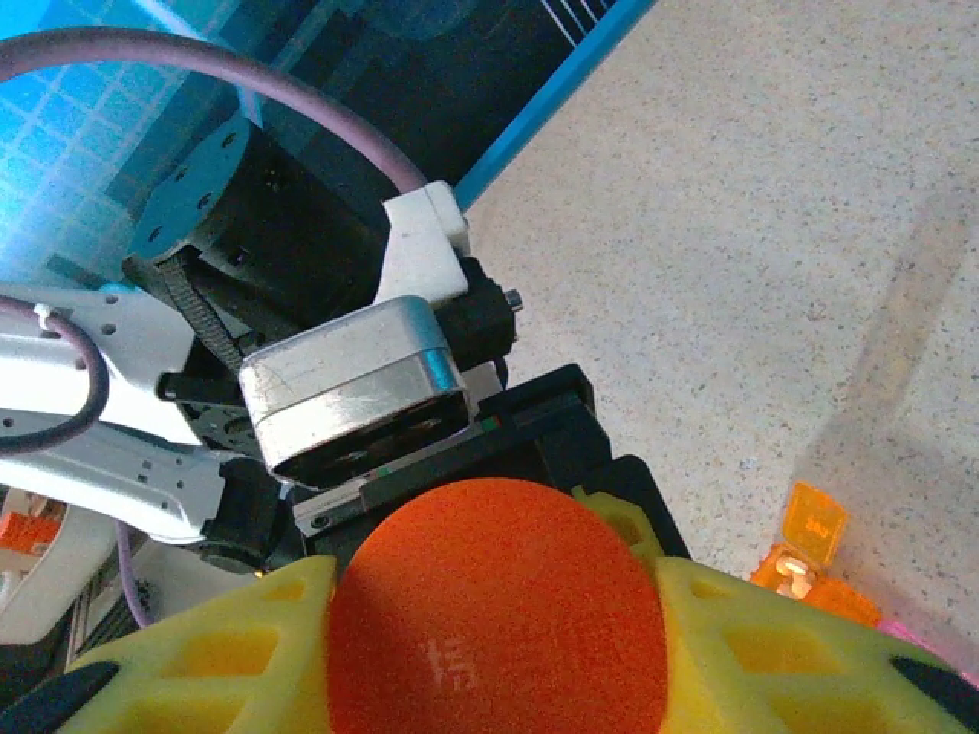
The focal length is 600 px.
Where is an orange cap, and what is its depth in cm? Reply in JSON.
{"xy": [494, 610], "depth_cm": 7.6}
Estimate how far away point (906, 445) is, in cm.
31.9
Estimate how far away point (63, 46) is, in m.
0.13
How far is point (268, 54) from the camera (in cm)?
60.7
